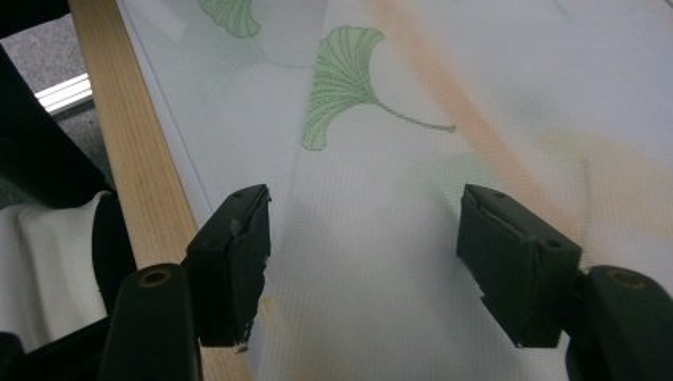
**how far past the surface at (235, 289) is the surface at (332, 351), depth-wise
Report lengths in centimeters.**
around 3.1 centimetres

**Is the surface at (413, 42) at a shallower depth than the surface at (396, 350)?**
nope

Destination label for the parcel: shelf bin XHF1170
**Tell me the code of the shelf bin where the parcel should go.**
XHF1170

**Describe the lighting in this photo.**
Dim and soft, with faint shadows.

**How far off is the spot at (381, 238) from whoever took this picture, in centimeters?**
around 11.0 centimetres

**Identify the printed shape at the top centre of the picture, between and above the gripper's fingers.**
It is a fan-shaped leaf, like a ginkgo leaf, with a thin stem.

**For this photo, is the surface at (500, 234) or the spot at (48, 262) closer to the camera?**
the surface at (500, 234)

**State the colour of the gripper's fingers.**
The gripper's fingers are black.

